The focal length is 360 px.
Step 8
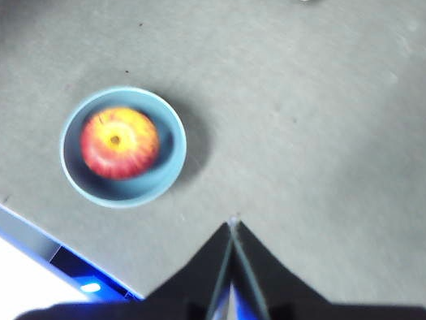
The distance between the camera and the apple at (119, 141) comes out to 0.357 m.
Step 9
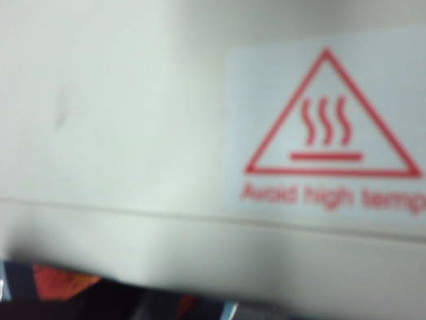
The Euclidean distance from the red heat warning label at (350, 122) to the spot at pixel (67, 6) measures 0.066 m.
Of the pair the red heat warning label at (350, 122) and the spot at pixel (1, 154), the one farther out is the spot at pixel (1, 154).
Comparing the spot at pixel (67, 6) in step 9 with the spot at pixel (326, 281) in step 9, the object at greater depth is the spot at pixel (67, 6) in step 9.
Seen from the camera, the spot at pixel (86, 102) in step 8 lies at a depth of 0.371 m.
